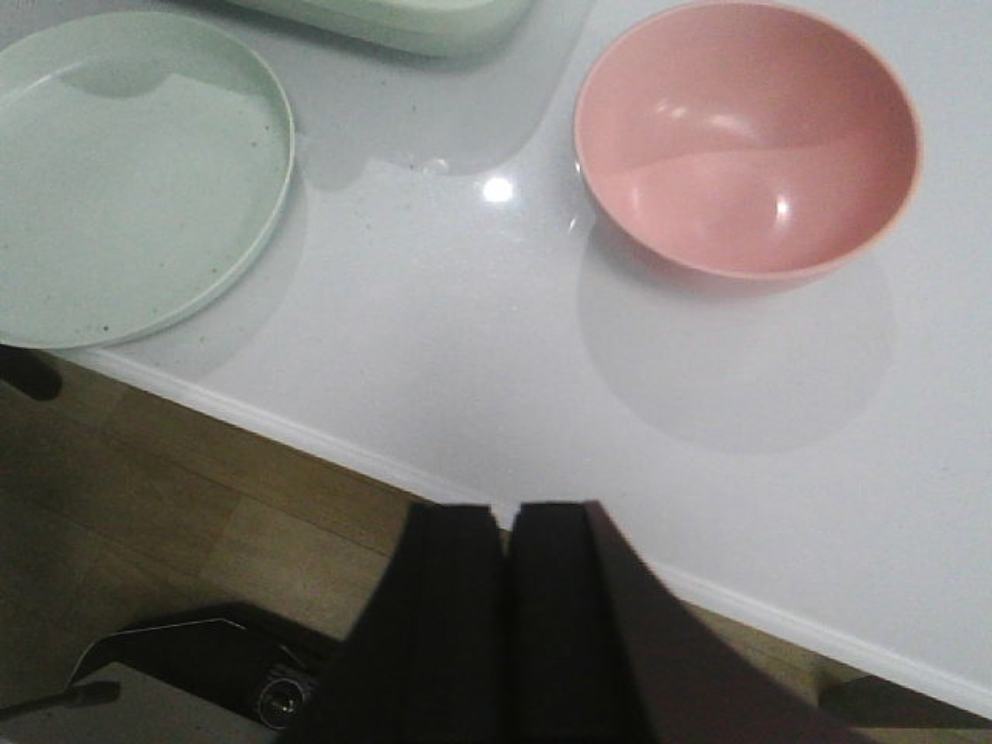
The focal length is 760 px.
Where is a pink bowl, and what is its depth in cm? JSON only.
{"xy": [749, 140], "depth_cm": 35.0}
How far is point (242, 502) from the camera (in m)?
1.09
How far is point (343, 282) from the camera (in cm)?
35.1
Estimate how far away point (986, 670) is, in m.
0.28
